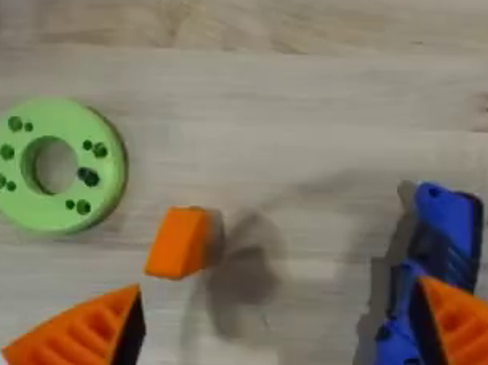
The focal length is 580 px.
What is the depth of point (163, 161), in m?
0.394
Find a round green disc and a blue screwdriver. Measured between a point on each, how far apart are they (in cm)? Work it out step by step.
Round green disc: pixel (45, 121), depth: about 37.5 cm
Blue screwdriver: pixel (442, 257), depth: about 35.7 cm
Offset across the image: about 26.5 cm
Depth offset = 37.5 - 35.7 = 1.8 cm
Distance = sqrt(offset across the image^2 + depth offset^2) = sqrt(26.5^2 + 1.8^2) = 26.6 cm
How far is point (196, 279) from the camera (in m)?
0.399
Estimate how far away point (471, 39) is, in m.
0.386
